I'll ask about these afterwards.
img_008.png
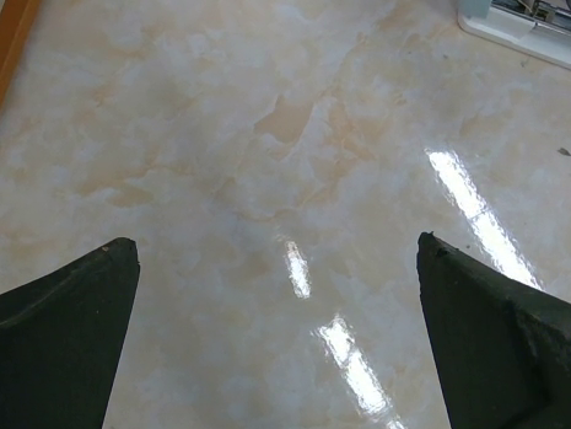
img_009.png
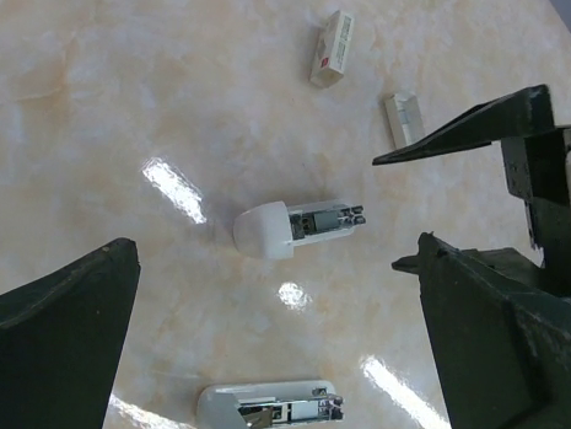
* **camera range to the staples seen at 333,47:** 37.0 centimetres
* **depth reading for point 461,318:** 11.3 centimetres
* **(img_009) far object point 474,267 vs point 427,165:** Point 427,165
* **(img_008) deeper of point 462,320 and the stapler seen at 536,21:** The stapler seen at 536,21
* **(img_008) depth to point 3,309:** 8.9 centimetres
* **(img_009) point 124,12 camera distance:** 31.6 centimetres
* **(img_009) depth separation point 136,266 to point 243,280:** 19.3 centimetres
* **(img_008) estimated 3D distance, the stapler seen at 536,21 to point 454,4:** 5.5 centimetres
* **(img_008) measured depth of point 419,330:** 30.8 centimetres
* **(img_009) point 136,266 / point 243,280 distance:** 19.6 centimetres
